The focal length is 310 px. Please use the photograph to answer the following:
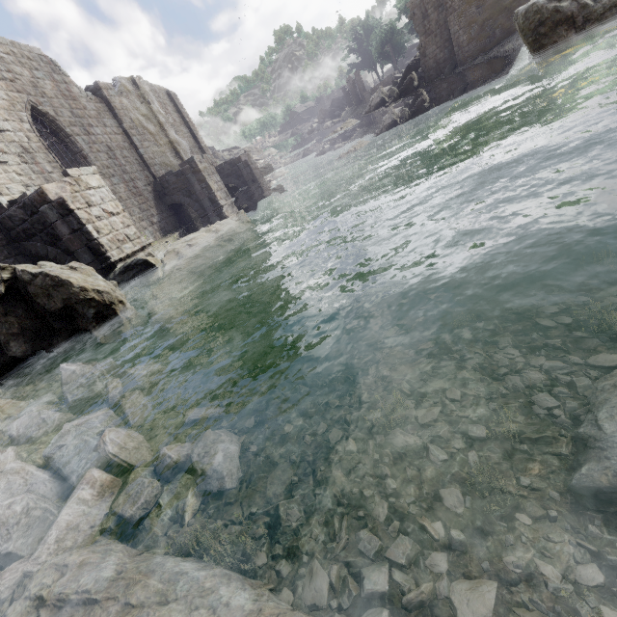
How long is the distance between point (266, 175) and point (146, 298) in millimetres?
24792

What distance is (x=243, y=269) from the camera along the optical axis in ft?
24.3

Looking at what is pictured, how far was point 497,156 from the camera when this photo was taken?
9.35m

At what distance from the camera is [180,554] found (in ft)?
7.70

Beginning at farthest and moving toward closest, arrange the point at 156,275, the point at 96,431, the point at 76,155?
the point at 76,155 > the point at 156,275 > the point at 96,431

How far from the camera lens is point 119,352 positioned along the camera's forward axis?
5.79 metres

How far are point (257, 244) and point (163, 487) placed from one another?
633 centimetres

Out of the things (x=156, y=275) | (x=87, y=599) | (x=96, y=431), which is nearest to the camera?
(x=87, y=599)

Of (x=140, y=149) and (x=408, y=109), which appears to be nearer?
(x=140, y=149)

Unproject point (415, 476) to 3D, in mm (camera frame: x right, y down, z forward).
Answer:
(797, 1258, 2307)

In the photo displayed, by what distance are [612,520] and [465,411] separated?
39.3 inches

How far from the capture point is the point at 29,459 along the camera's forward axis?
11.3 ft

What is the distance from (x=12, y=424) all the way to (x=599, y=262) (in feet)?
24.7

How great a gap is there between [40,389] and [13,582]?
13.1 ft

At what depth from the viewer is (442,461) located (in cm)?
233

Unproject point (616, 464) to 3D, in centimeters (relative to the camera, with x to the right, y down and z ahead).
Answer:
(176, 89, 177)

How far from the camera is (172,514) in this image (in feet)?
8.69

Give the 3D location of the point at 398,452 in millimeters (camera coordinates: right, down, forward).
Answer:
(735, 1175, 2516)

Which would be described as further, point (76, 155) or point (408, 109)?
point (408, 109)

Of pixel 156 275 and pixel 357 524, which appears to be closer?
pixel 357 524

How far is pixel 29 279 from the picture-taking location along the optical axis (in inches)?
221

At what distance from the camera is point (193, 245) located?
9695 millimetres

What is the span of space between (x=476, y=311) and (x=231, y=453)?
3175 millimetres
